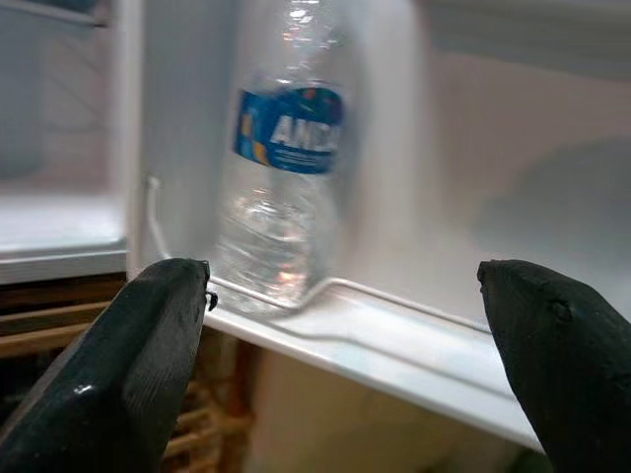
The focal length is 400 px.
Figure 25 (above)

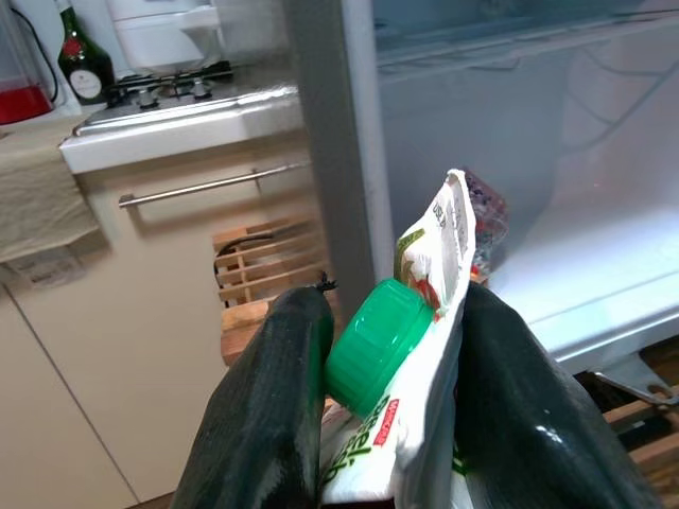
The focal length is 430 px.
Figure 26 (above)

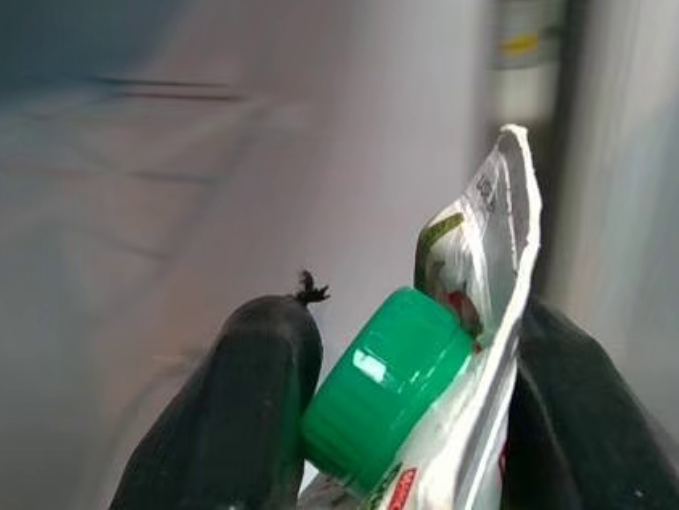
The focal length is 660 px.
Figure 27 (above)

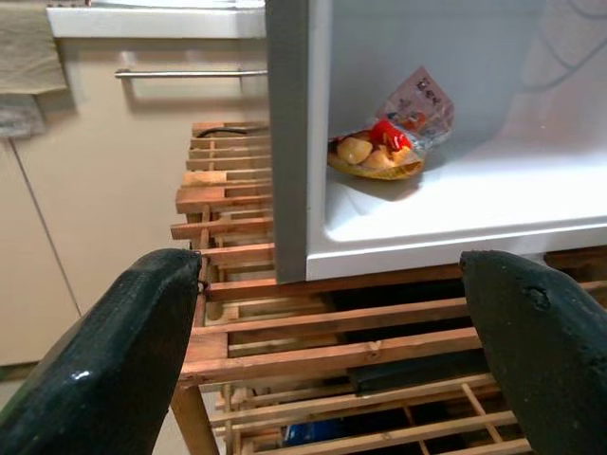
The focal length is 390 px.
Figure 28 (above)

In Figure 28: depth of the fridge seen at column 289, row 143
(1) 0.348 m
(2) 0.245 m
2

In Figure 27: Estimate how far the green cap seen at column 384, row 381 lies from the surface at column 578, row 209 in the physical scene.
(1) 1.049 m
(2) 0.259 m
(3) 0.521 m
2

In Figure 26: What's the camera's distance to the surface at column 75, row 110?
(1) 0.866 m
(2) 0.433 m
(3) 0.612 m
1

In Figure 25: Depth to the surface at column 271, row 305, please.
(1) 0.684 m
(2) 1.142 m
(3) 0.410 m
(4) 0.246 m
4

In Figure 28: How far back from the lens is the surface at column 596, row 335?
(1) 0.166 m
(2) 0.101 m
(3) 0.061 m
3

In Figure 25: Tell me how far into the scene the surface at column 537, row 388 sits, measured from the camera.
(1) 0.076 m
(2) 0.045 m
1

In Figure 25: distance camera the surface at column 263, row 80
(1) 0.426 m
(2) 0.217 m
2

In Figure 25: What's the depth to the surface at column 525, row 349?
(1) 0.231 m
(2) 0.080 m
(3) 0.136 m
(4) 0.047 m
2

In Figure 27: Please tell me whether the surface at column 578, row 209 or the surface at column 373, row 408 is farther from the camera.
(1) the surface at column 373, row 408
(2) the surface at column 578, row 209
2

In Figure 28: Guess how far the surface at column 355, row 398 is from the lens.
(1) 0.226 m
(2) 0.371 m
2

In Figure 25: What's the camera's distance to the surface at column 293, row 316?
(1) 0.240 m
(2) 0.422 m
1

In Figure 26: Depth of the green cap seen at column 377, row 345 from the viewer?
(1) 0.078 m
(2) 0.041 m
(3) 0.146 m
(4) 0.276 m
1

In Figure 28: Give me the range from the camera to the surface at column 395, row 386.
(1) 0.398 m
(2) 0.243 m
1

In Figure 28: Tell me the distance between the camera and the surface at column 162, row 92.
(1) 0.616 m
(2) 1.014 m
1

